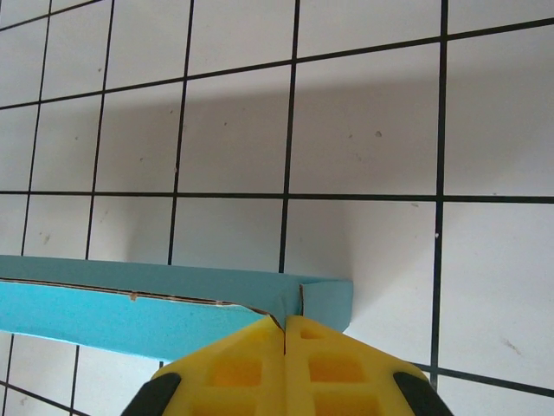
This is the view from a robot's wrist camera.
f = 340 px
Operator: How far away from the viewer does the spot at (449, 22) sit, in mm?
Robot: Maybe 210 mm.
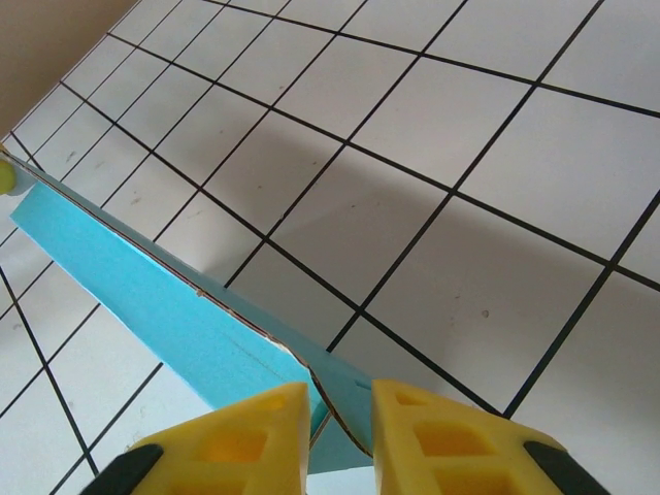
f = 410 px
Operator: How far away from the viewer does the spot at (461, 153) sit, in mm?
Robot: Maybe 281 mm.
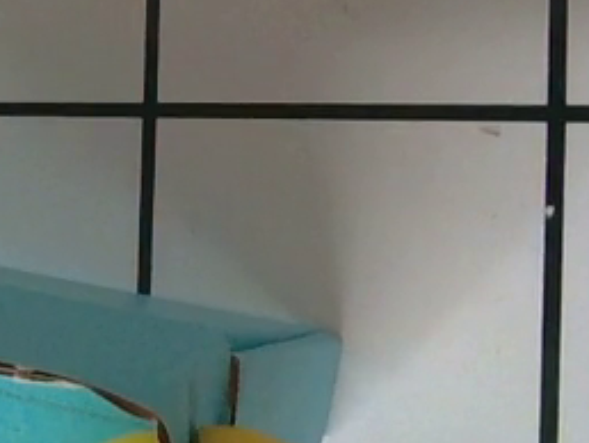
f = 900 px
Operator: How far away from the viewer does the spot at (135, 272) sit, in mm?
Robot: Maybe 239 mm.
